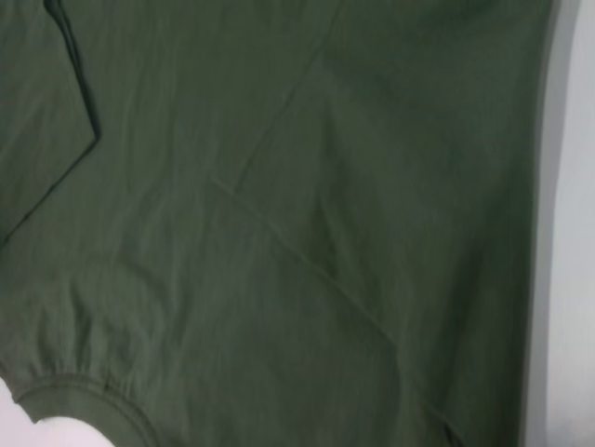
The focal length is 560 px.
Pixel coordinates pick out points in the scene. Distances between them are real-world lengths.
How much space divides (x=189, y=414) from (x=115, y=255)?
0.115 meters

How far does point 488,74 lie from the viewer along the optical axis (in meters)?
0.215

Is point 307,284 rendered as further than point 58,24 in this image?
No

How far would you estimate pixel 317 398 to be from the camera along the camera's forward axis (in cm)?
25.0

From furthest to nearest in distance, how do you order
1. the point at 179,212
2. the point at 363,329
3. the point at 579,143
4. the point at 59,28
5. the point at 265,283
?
the point at 59,28, the point at 179,212, the point at 265,283, the point at 363,329, the point at 579,143

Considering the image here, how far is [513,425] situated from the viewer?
0.649ft

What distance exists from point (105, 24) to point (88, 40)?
0.021 meters

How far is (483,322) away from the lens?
8.20 inches

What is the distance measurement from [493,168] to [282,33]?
0.444 feet

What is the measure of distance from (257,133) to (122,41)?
0.497ft

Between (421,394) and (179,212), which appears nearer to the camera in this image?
(421,394)

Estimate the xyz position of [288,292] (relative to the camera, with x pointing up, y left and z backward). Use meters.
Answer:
(-0.032, 0.007, -0.267)

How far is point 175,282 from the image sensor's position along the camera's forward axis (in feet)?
1.047

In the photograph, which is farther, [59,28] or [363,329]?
[59,28]

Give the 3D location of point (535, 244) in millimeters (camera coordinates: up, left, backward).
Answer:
(-7, -82, -200)

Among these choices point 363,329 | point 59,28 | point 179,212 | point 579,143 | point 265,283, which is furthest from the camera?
point 59,28

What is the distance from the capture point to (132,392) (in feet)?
1.095

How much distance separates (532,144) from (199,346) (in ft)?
0.633

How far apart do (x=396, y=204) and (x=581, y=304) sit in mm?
78

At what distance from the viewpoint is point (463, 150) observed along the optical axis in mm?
218

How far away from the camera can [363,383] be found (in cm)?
23.7

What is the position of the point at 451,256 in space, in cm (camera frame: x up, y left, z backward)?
(-1.2, -5.7, -21.7)

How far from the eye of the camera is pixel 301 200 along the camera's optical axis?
0.876 ft
